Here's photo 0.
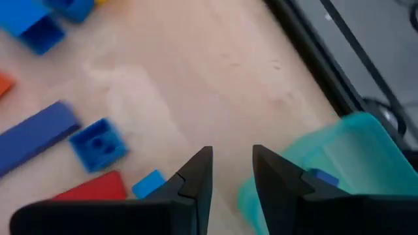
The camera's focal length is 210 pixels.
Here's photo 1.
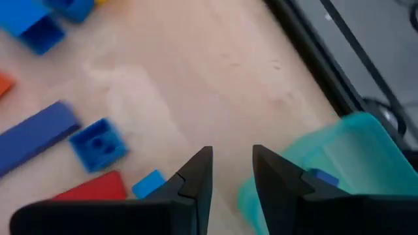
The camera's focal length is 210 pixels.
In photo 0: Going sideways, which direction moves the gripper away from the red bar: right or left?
right

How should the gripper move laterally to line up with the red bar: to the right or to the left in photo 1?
left

